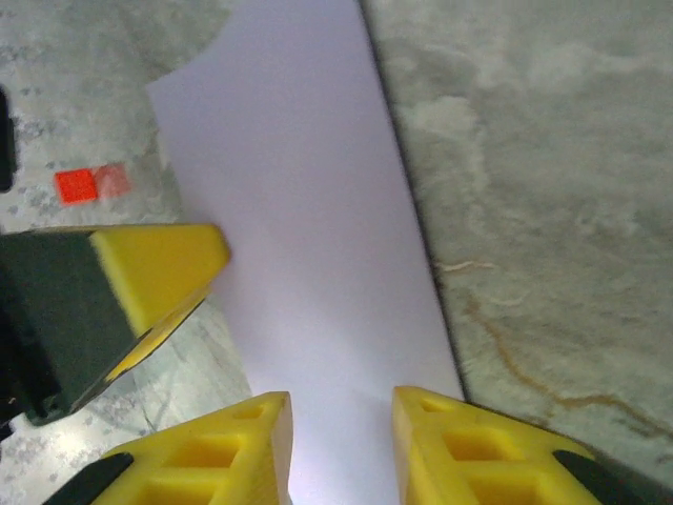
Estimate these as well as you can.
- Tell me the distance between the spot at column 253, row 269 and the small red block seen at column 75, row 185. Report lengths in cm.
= 34.1
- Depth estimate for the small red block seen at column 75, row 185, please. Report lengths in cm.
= 39.2
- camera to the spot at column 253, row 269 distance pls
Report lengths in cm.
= 14.4
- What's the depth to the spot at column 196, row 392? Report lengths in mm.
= 299
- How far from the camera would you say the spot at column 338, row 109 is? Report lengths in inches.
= 3.5
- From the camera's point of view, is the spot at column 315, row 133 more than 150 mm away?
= no
